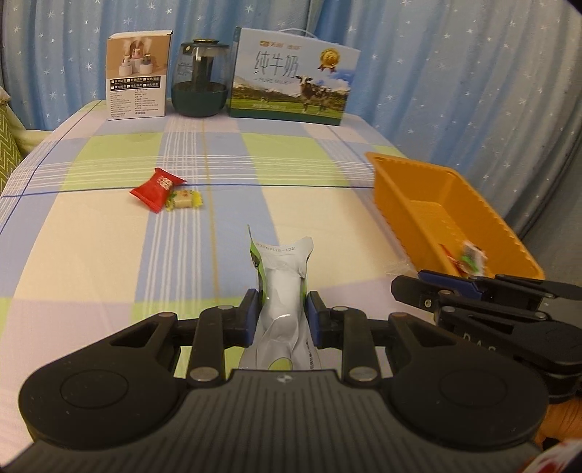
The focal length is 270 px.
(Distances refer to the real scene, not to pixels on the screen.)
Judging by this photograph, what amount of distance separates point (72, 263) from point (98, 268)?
0.112ft

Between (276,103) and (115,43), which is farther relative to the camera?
(276,103)

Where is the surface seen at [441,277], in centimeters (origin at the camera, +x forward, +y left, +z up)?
(17.3, -11.5, -3.4)

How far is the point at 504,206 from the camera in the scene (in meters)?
0.88

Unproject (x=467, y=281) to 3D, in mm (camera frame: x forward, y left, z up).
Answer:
(157, -128, -35)

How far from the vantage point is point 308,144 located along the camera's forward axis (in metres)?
0.50

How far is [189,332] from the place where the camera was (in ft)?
0.30

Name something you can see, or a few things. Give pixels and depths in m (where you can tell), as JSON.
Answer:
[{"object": "silver-and-green snack pouch", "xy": [281, 287], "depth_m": 0.146}, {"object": "white product box", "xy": [138, 76], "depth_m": 0.423}, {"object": "yellow-wrapped sweet", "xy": [183, 199], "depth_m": 0.304}, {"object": "red packet", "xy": [157, 188], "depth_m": 0.297}, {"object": "worktop", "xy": [108, 273], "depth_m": 0.221}, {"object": "dark green glass jar", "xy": [201, 80]}]

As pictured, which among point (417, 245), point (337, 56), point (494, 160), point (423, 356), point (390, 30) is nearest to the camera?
point (423, 356)

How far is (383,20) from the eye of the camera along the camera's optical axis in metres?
0.59

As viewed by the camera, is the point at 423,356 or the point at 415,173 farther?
the point at 415,173

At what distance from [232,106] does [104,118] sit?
287mm

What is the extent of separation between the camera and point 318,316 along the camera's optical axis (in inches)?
4.17

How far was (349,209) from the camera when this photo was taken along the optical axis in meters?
0.38

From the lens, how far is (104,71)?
0.68 meters

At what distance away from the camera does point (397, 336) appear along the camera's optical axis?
8.1 cm

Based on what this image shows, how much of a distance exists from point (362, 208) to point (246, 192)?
0.17 m

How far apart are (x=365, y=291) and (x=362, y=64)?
0.73m
